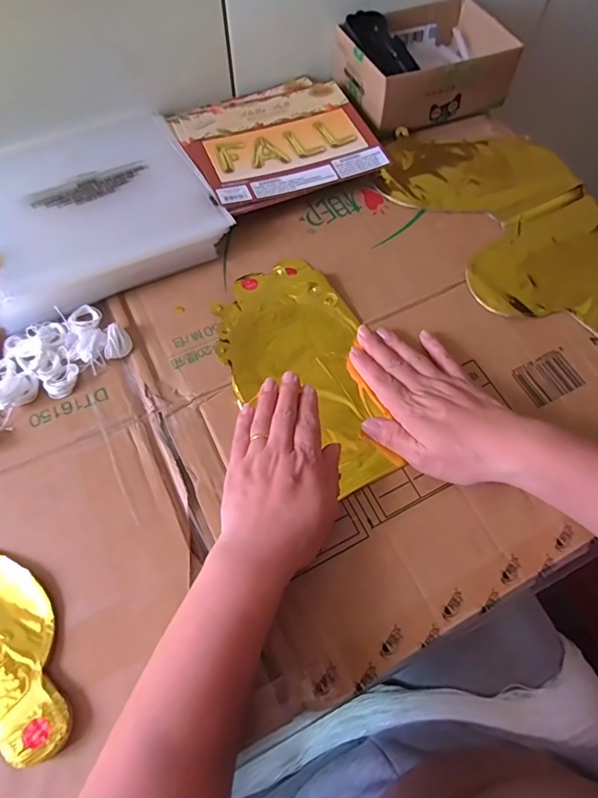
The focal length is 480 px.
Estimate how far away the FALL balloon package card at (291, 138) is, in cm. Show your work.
Edges: (194, 168), (363, 118)
Actual size ≈ 19.5 cm
Apparent size = sqrt((363 - 194)^2 + (168 - 118)^2) = 176 px
Depth = focal length * actual size / apparent size = 480 * 19.5 / 176 = 53.2 cm
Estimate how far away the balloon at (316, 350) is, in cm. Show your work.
Edges: (256, 272), (349, 495)
Actual size ≈ 21.3 cm
Apparent size = sqrt((349 - 256)^2 + (495 - 272)^2) = 242 px
Depth = focal length * actual size / apparent size = 480 * 21.3 / 242 = 42.2 cm
